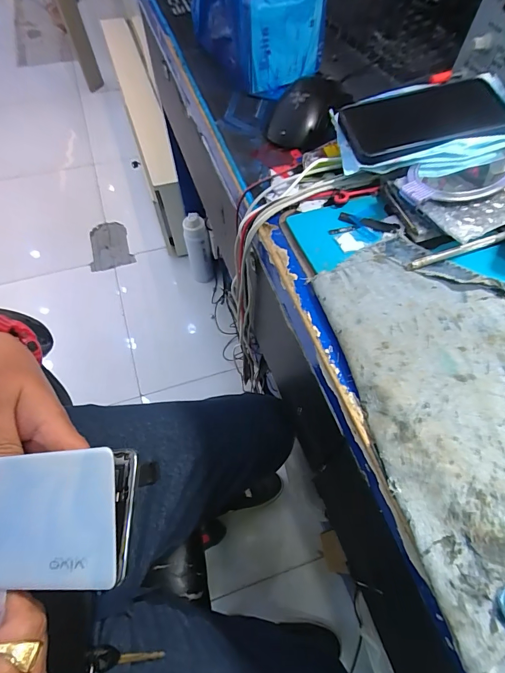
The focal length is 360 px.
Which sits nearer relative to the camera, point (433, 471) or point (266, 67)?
point (433, 471)

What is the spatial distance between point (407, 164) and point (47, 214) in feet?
6.655

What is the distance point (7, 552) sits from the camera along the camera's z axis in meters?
0.199

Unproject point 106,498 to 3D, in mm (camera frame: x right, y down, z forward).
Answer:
(-80, 90, 191)

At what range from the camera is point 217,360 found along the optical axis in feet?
4.081

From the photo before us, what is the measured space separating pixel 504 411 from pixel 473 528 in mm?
96

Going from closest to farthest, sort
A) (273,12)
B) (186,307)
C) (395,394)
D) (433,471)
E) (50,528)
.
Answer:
(50,528), (433,471), (395,394), (273,12), (186,307)

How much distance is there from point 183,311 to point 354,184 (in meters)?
1.132

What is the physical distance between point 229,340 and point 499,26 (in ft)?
3.090

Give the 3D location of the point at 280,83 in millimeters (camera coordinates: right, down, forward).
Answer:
(39, -334, 518)

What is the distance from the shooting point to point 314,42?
1.643ft

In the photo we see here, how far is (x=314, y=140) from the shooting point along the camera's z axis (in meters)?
0.455

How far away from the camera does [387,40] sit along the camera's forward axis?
528mm

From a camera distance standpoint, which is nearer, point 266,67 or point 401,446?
point 401,446

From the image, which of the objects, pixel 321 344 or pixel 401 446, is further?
pixel 321 344

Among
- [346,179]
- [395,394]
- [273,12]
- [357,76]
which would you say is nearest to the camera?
[395,394]

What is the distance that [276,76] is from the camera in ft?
1.659

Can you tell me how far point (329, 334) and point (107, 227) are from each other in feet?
4.997

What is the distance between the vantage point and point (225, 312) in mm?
1316

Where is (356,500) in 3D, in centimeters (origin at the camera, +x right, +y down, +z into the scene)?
(12.6, 20.0, 41.0)

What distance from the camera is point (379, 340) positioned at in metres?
0.298

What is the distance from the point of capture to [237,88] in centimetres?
53.1

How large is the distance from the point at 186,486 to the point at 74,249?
1915 mm
